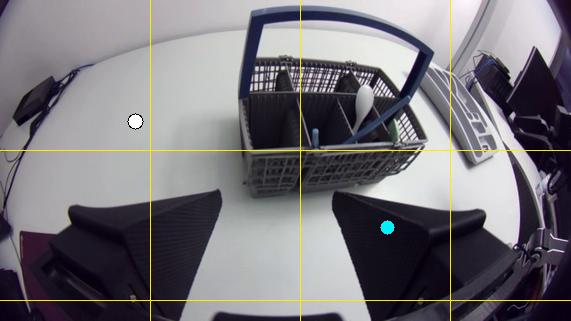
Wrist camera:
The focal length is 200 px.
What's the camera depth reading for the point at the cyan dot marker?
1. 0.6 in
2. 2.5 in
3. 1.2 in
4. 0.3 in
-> 2.
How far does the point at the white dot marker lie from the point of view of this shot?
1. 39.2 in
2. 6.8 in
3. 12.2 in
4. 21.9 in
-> 3.
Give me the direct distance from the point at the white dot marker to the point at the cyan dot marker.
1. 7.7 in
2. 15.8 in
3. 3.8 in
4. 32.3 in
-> 2.
